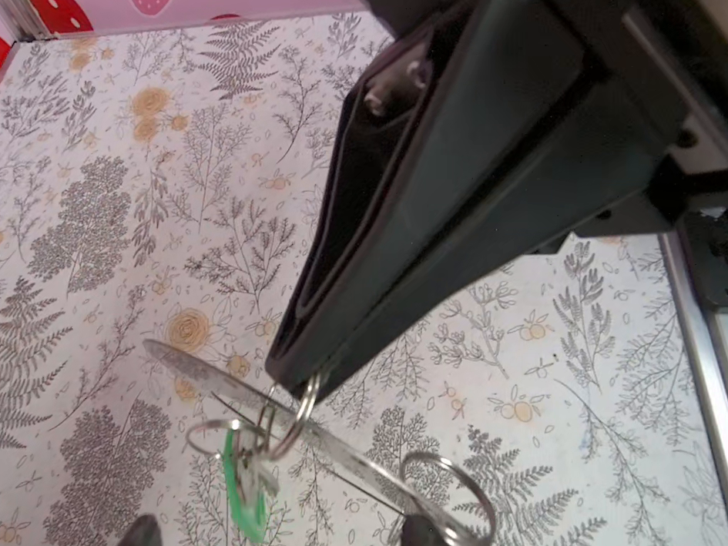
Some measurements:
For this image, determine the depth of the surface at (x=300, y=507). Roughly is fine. Approximately 0.36 m
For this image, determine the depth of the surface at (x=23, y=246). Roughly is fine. Approximately 0.47 m
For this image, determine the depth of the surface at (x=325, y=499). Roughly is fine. Approximately 0.36 m
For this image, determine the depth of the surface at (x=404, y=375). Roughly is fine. Approximately 0.40 m
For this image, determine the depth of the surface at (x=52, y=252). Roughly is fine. Approximately 0.47 m
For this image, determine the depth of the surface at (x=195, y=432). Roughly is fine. Approximately 0.38 m
